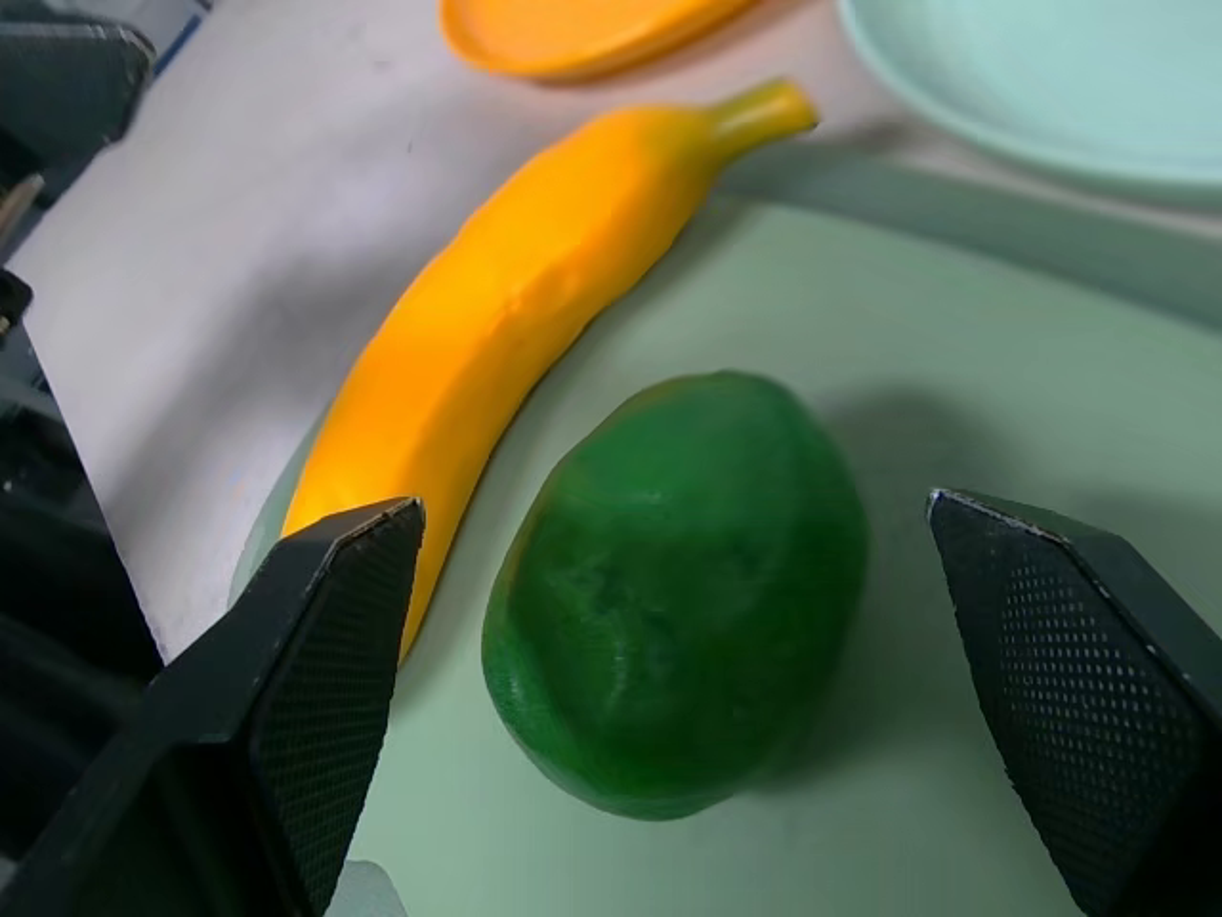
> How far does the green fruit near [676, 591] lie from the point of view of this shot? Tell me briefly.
Along the camera's viewing axis, the green fruit near [676, 591] is 0.099 m out.
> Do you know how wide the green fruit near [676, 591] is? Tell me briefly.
The width across the green fruit near [676, 591] works out to 0.051 m.
